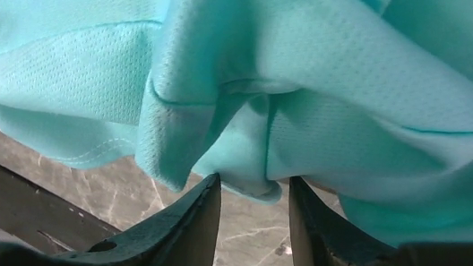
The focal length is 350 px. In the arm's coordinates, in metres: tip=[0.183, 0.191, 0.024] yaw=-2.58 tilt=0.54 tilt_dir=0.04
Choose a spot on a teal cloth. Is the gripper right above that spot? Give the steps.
Teal cloth: at (365, 61)
Where the gripper would land: (253, 183)
Error right in the image ≈ 0.044 m
Error up in the image ≈ 0.073 m
Image right, in the arm's axes = (cos(yaw), sin(yaw)) = (cos(-2.58), sin(-2.58)) = (-0.846, -0.533)
Image up, in the arm's axes = (-sin(yaw), cos(yaw)) = (0.533, -0.846)
Move = error right · image right + error up · image up = 0.044 · (-0.846, -0.533) + 0.073 · (0.533, -0.846) = (0.002, -0.085) m
Goal = tip + move = (0.183, 0.191) + (0.002, -0.085) = (0.185, 0.106) m
Distance to move = √(0.002² + (-0.085)²) = 0.085 m
Lined up (within 0.02 m)? 0.085 ≥ 0.02, so no
